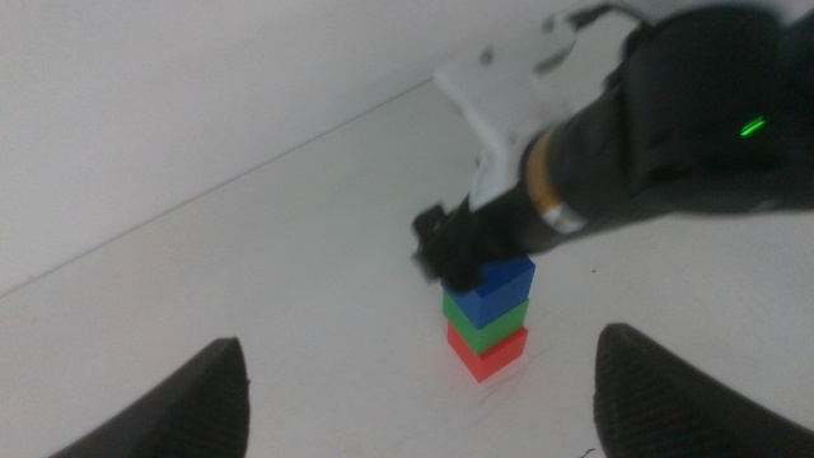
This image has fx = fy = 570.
> For alignment with the blue cube, would you move the gripper left or right?
For the blue cube, it's right.
> How far ahead of the fingertips is the blue cube, measured along the gripper's pointing direction? Use cm. Round it.
27 cm more.
